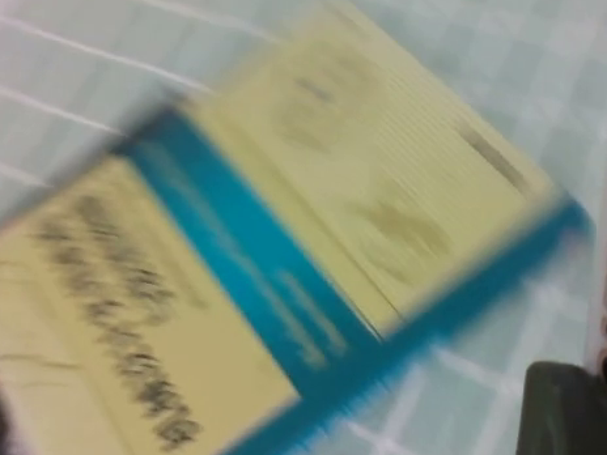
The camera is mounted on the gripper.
(1) Estimate the real-world distance between the spot at pixel (298,151) and the spot at pixel (38,394). (Unit: m) Answer in JSON.
Solution: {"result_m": 0.194}
(2) From where this photo was taken, how far away is the spot at pixel (128,233)? (Unit: m) Answer in JSON.
Solution: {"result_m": 0.463}
(3) For this photo, is the spot at pixel (298,151) or the spot at pixel (246,13) closer to the camera? Answer in JSON.
Solution: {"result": "spot at pixel (298,151)"}
(4) Depth check: which is nearer the camera, the spot at pixel (569,52) or the spot at pixel (483,371)? Answer in JSON.
Solution: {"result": "spot at pixel (483,371)"}
